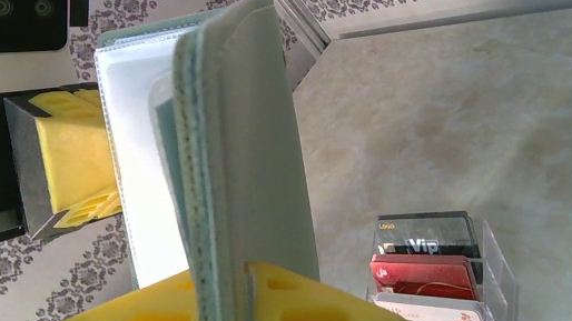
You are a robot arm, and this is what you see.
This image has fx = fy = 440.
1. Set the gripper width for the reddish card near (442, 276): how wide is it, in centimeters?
I'd put it at 3.3 cm.
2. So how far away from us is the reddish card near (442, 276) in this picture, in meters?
It's 0.356 m away.
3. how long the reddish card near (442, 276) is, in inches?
About 3.4 in, I think.
